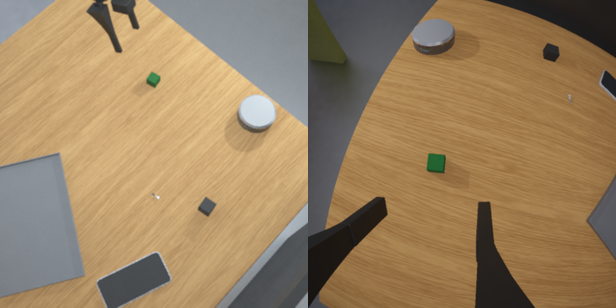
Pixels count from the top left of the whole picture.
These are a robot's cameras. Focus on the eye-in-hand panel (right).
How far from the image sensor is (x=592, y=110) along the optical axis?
0.322 metres

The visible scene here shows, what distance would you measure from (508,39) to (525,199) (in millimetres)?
333

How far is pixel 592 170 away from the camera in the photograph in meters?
0.293

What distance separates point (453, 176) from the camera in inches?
11.15

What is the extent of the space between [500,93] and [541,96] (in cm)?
8.0

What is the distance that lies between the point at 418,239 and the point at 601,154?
1.206 feet

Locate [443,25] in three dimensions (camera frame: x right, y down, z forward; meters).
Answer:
(-0.042, -0.251, 0.309)

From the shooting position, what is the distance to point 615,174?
29.0cm

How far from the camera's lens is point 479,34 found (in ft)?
1.147

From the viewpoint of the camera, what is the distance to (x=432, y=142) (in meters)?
0.294

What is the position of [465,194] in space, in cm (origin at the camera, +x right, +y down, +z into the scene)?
(0.6, 6.1, 27.8)

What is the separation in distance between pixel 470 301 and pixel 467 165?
226 mm

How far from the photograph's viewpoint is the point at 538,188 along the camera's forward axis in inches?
11.14

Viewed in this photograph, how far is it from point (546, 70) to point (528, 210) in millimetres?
283

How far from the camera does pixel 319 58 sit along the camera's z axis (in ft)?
3.744

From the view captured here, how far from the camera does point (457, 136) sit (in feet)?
0.975

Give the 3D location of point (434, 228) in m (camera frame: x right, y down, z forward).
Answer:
(-0.043, 0.111, 0.265)
